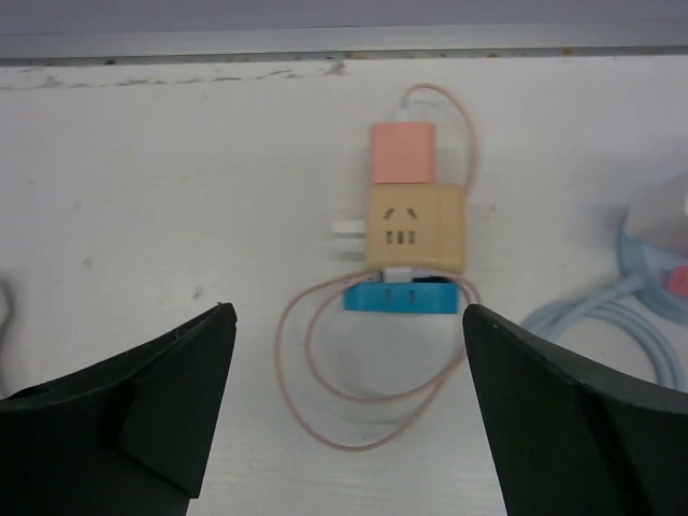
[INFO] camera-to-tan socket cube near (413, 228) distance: 0.239 m
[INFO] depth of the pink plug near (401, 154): 0.256 m
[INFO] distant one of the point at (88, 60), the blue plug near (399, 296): The point at (88, 60)
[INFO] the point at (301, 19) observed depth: 0.327 m
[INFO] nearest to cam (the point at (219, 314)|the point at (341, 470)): The point at (219, 314)
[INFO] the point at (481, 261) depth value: 0.298 m
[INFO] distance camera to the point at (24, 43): 0.347 m
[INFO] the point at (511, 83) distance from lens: 0.314 m
